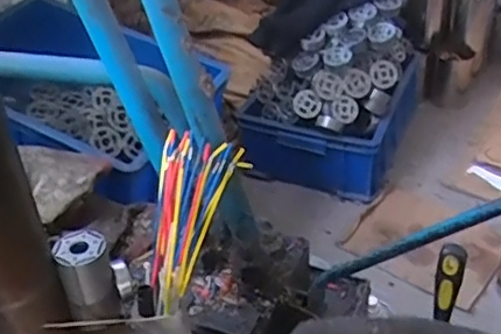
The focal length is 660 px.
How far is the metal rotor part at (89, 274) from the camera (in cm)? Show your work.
Endpoints: (75, 230), (94, 319)
Actual size ≈ 6.9 cm
Apparent size = √((94 − 75)² + (319 − 230)²) = 91 px
Depth = focal length × actual size / apparent size = 660 × 6.9 / 91 = 50.0 cm
